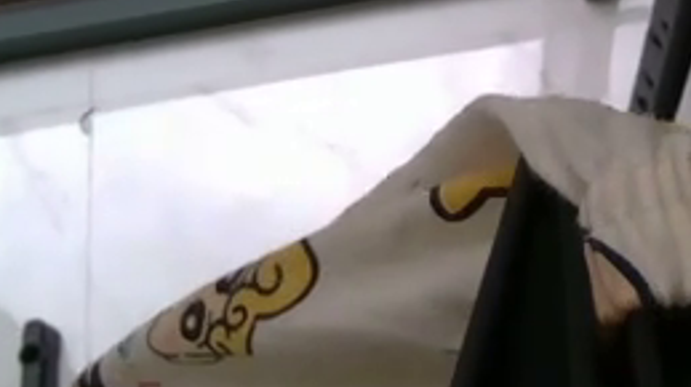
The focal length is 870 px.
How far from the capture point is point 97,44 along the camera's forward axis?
1501 mm

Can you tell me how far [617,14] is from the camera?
1416 mm

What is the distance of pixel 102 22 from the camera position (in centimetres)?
146.9

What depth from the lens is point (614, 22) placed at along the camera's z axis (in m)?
1.407

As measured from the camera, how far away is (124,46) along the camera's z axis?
1.501m

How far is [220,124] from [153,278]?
0.265 m

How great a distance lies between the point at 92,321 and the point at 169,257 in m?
0.130

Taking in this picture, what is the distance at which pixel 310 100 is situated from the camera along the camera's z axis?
1.403m

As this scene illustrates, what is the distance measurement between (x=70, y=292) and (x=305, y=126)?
40.4 centimetres

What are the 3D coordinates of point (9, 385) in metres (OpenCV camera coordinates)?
(-0.429, 0.250, 1.234)

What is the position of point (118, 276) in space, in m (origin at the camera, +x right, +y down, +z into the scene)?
(-0.309, 0.116, 1.294)

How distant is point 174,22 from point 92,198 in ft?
1.058

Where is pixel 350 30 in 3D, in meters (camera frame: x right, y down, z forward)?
(0.012, -0.270, 1.463)

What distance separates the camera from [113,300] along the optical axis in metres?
1.276

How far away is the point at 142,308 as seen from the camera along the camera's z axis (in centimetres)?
126.2

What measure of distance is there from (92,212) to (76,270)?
93 mm

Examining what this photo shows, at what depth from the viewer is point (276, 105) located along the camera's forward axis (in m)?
1.405
